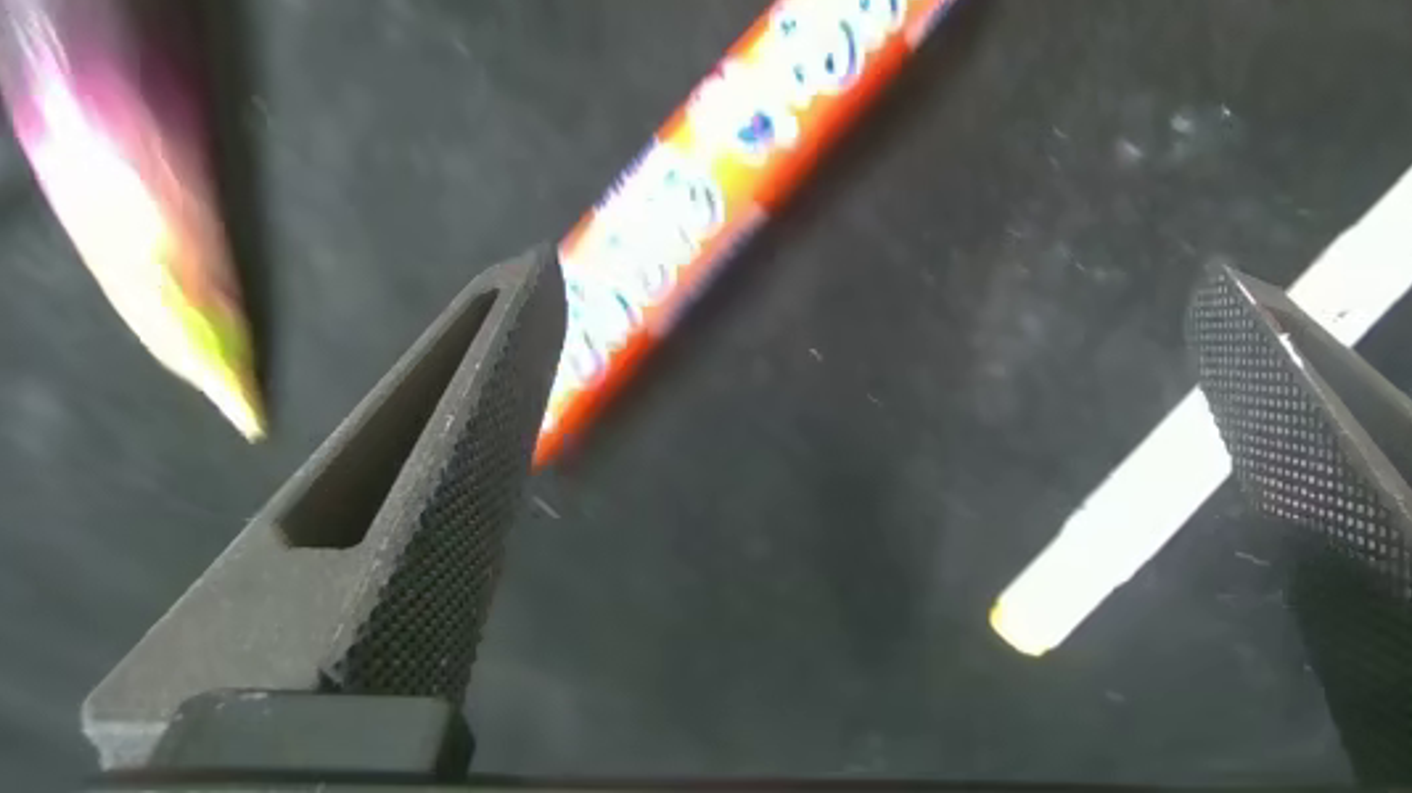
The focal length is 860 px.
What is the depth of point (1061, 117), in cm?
20.0
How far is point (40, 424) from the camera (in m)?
0.26
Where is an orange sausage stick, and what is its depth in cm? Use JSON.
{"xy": [826, 48], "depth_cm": 18.4}
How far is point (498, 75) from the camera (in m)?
0.22
